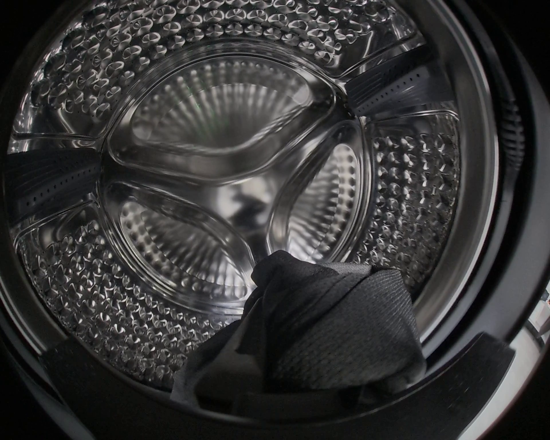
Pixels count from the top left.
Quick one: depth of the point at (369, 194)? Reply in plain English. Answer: It's 26.8 centimeters away.
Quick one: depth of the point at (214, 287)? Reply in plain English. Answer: It's 27.8 centimeters away.
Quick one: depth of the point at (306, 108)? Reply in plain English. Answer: It's 20.9 centimeters away.
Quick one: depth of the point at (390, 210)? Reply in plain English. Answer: It's 23.0 centimeters away.
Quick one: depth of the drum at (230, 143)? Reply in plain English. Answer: It's 19.3 centimeters away.
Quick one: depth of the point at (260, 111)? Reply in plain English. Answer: It's 19.4 centimeters away.
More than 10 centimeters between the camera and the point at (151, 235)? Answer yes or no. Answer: Yes.
